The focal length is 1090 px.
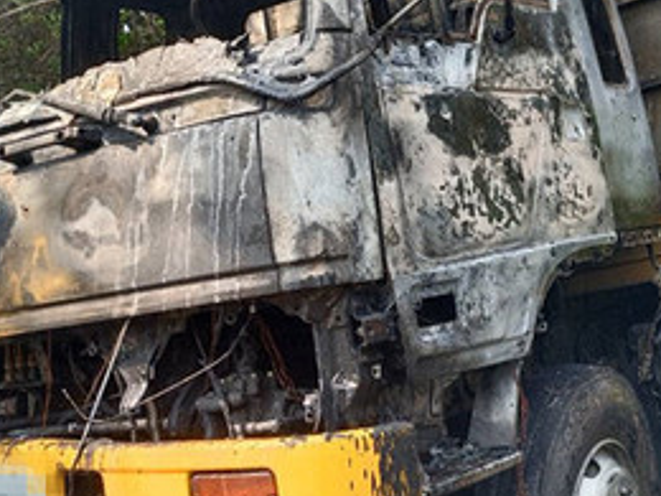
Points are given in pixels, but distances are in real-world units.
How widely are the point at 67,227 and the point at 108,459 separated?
0.54 meters

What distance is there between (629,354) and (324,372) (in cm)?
175

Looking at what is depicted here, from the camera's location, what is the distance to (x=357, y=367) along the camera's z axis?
92.8 inches

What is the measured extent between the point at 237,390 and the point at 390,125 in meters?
0.70

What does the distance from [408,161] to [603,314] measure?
1471mm

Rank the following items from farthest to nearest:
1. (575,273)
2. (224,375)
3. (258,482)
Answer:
(575,273)
(224,375)
(258,482)

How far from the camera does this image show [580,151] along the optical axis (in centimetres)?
325

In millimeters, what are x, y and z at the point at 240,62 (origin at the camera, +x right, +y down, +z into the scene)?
(-199, -416, 2458)

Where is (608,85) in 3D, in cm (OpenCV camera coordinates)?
(94, -55, 360)

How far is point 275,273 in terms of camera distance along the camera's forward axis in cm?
231

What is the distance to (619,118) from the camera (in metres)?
3.57

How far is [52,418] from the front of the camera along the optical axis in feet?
9.70

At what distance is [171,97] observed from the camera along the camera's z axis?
2.50m

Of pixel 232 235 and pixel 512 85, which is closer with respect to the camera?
pixel 232 235

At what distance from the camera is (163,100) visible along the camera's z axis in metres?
2.51

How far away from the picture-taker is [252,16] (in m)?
3.87

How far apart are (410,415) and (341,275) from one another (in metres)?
0.42

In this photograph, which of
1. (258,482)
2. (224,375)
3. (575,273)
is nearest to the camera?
(258,482)

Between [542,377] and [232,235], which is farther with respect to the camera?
[542,377]

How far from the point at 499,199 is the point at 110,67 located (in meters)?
1.03

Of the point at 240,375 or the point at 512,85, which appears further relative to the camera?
the point at 512,85

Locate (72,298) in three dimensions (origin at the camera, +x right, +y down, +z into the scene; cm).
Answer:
(-58, 11, 257)

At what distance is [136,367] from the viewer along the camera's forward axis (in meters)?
2.61
